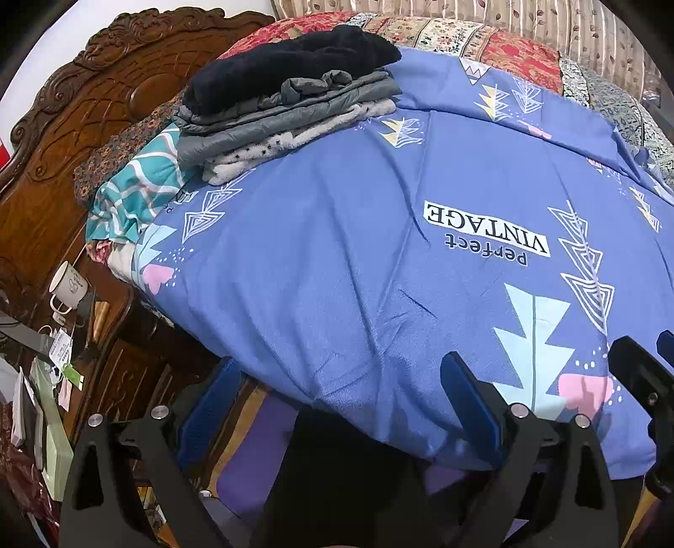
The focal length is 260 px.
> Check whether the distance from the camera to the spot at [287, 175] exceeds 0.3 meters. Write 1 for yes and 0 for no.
1
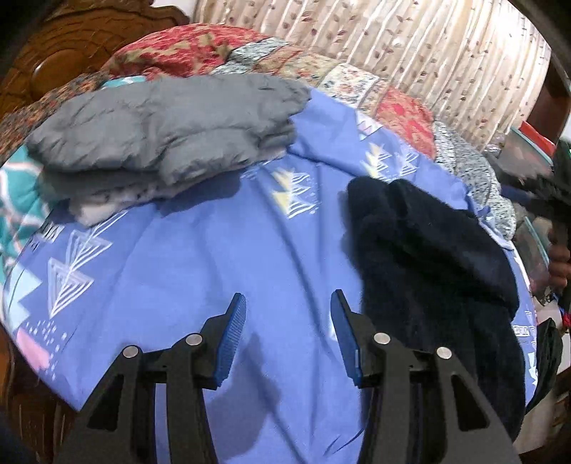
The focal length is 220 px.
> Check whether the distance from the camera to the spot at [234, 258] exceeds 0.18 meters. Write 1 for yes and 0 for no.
1
